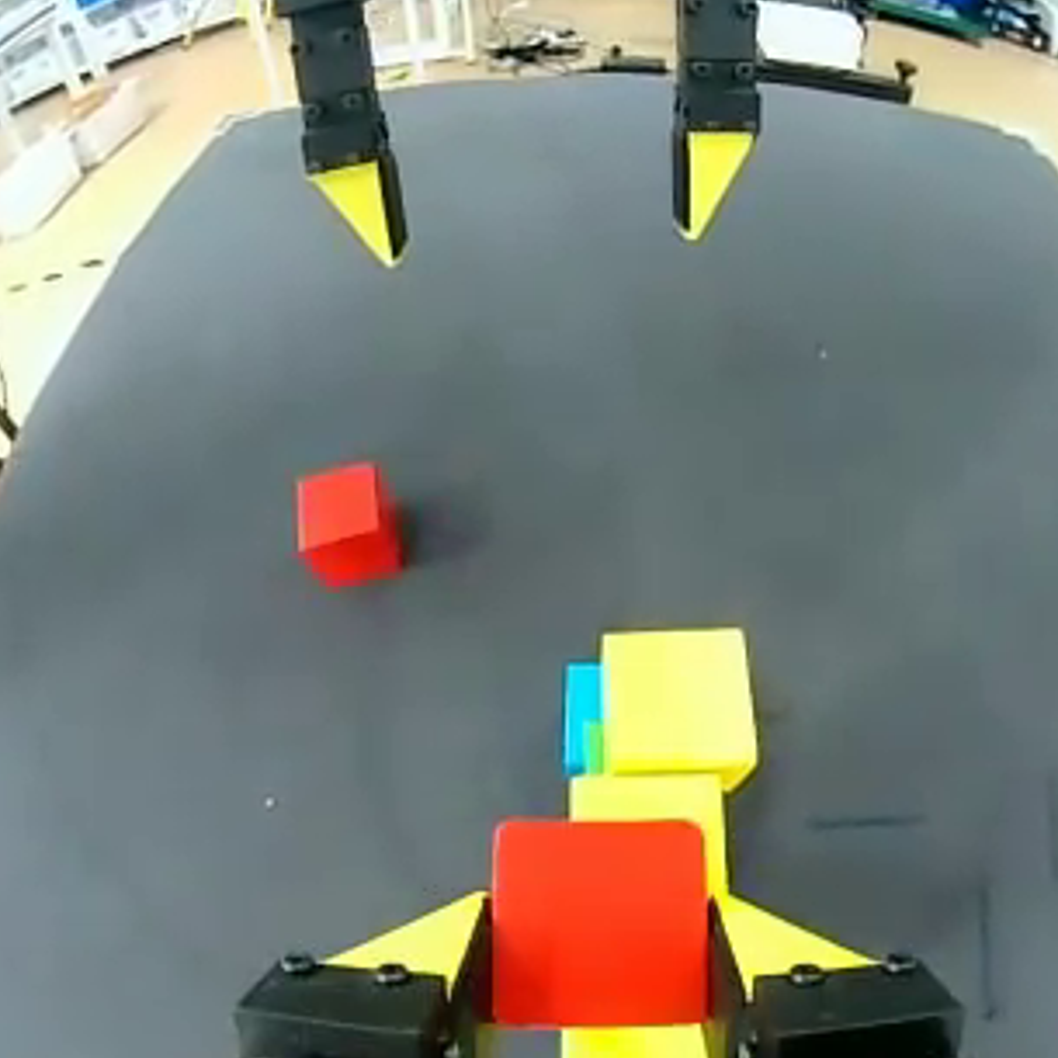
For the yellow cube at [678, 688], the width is 1.2 inches.
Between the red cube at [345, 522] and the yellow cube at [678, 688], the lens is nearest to the yellow cube.
